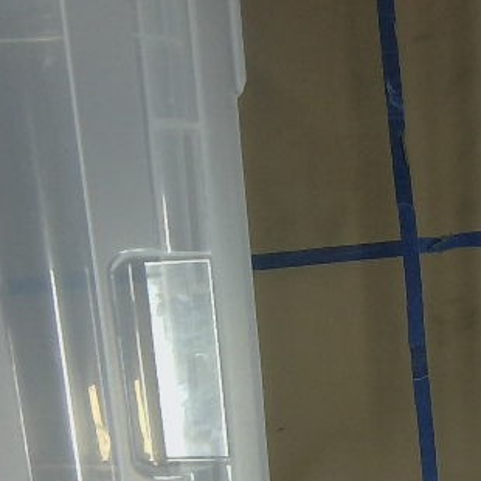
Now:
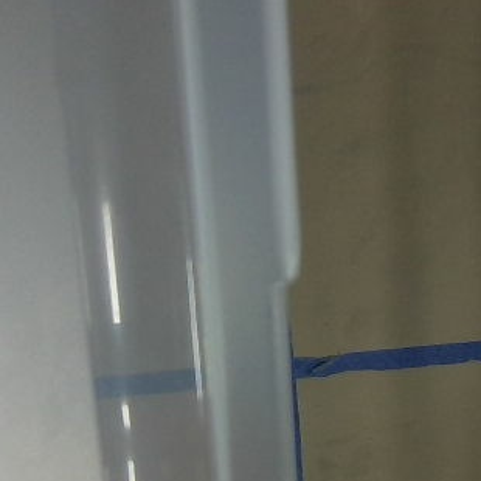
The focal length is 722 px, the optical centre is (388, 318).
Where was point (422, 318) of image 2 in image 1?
out of view
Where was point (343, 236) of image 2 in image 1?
[453, 144]
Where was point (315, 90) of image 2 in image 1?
[432, 38]
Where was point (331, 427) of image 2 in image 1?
[444, 291]
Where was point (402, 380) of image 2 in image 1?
out of view
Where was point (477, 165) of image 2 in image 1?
out of view
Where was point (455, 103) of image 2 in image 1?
out of view
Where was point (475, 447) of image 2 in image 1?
out of view
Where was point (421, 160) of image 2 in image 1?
out of view
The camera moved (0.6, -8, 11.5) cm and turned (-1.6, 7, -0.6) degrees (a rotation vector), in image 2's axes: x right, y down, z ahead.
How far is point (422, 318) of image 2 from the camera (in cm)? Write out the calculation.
Same point in image 1: out of view, so can't triangulate
Depth by eye ≈ 32.5 cm
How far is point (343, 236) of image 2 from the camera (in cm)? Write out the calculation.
Same point in image 1: (453, 144)
Lens distortion: small
Without the rotation = (453, 144) rotated by (1.6, -7, 0.6) degrees = (367, 123)
Disparity in y = 123 - 236 = -113 px
Pixels from centre = 123 - 318 = -195 px
Depth = (focal length × move down - pixels from centre × move ahead) / disparity = (722 × (-8) - (-195) × 11.5) / (-113) = (-5776 - (-2242.5)) / (-113) = -3533.5 / (-113) = 31.3 cm
